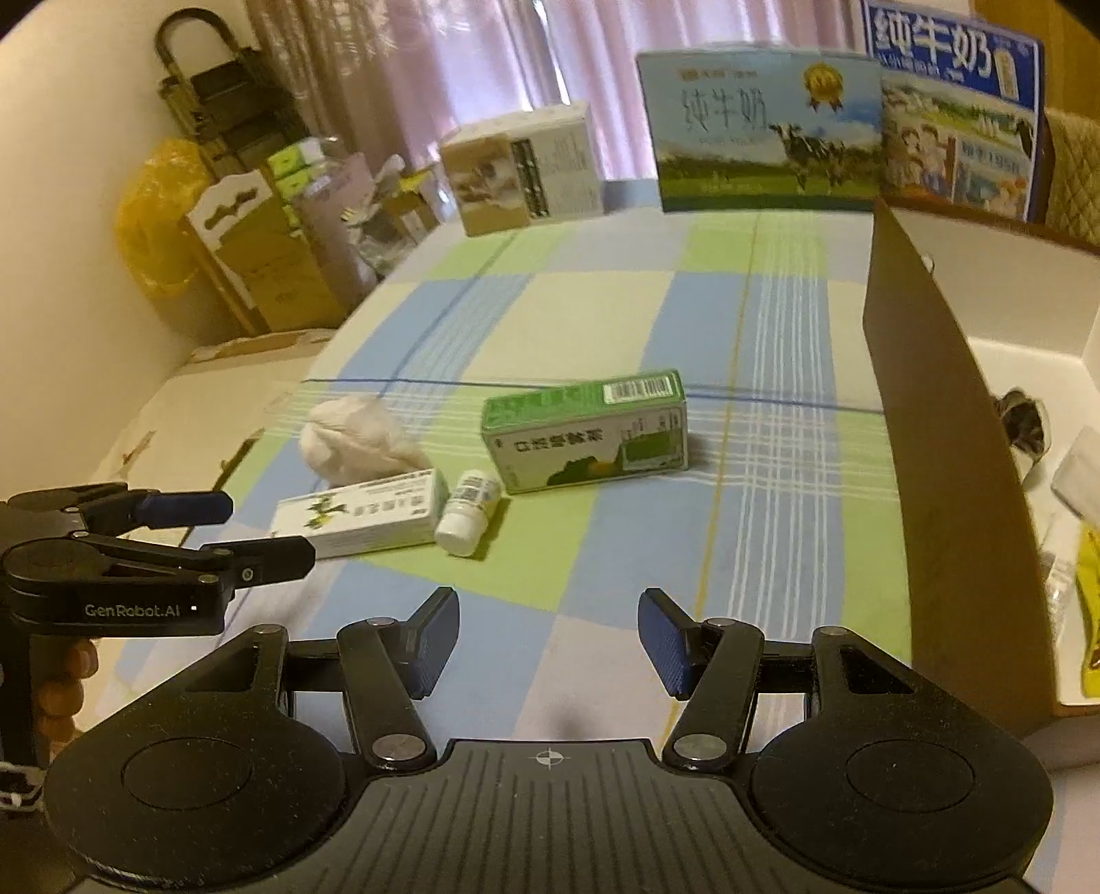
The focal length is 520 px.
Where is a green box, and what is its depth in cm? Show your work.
Location: (588, 430)
Opposite edges: (483, 444), (688, 421)
Apparent size = √((688 − 483)² + (444 − 421)²) = 206 px
Actual size ≈ 11.5 cm
Distance = focal length × actual size / apparent size = 520 × 11.5 / 206 = 29.0 cm
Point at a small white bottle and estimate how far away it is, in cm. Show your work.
Location: (469, 510)
Opposite edges: (449, 554), (487, 472)
Apparent size = √((487 − 449)² + (554 − 472)²) = 90 px
Actual size ≈ 5.2 cm
Distance = focal length × actual size / apparent size = 520 × 5.2 / 90 = 30.0 cm
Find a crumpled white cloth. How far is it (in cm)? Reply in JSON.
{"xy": [353, 441], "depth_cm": 30.1}
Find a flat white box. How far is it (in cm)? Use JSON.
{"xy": [360, 520], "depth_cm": 30.0}
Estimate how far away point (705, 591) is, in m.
0.25
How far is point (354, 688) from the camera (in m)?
0.07
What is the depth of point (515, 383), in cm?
39.3
